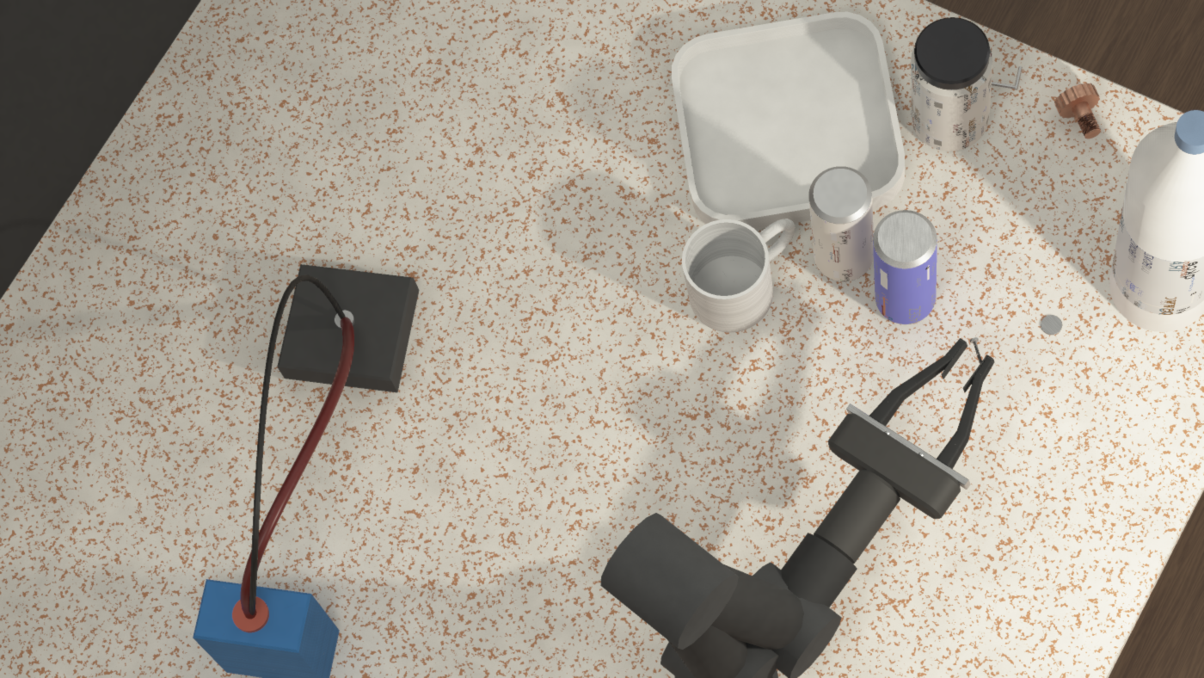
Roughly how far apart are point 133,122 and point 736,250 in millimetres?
586

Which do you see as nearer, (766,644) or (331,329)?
(766,644)

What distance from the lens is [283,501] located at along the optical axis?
2099 millimetres

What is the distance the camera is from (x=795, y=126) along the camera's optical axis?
2.382m

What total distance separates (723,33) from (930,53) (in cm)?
23.0

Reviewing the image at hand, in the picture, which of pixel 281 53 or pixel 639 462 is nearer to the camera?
pixel 639 462

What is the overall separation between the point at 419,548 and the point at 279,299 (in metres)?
0.274

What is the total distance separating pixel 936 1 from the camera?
10.393 feet

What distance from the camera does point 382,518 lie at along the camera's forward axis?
7.516 feet

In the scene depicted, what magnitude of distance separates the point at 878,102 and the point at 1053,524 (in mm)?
423

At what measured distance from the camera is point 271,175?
7.957 ft

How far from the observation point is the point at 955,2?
316.5 cm

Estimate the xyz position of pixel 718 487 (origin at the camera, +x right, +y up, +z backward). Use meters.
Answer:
(0.100, -0.128, -2.267)

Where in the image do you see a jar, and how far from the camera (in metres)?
(950, 84), 2.238 metres

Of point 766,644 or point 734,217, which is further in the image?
point 734,217

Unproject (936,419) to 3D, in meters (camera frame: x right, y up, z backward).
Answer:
(0.288, -0.069, -2.268)

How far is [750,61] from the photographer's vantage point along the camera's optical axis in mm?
2411

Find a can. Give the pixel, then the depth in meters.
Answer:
(842,223), 2.203 meters

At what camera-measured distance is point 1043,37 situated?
313.4 cm
